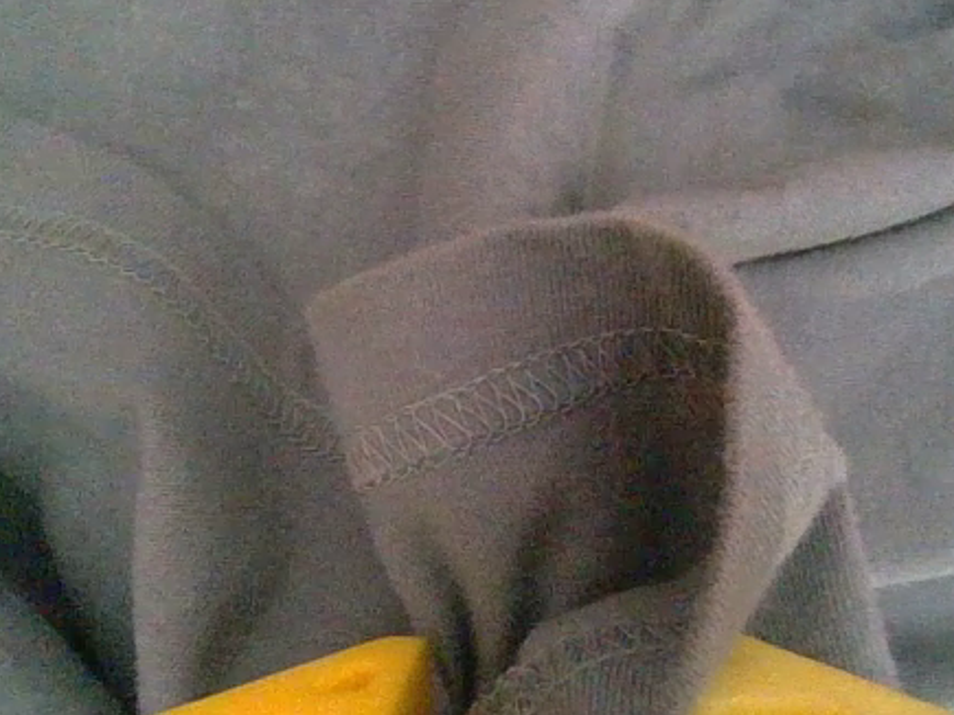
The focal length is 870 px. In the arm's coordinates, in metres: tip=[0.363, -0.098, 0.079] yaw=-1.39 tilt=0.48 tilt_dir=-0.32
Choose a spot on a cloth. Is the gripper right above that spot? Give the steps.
Cloth: at (373, 222)
Going straight down, the gripper lands at: (522, 654)
Error right in the picture ≈ -0.011 m
Error up in the picture ≈ 0.053 m
Picture right, in the arm's axes = (cos(yaw), sin(yaw)) = (cos(-1.39), sin(-1.39)) = (0.180, -0.984)
Picture up, in the arm's axes = (-sin(yaw), cos(yaw)) = (0.984, 0.180)
Move = error right × picture right + error up × picture up = -0.011 × (0.180, -0.984) + 0.053 × (0.984, 0.180) = (0.050, 0.020) m
New position = tip + move = (0.363, -0.098) + (0.050, 0.020) = (0.413, -0.078) m
Length of the move = √(0.050² + 0.020²) = 0.054 m
Lined up (within 0.02 m)? 0.054 ≥ 0.02, so no
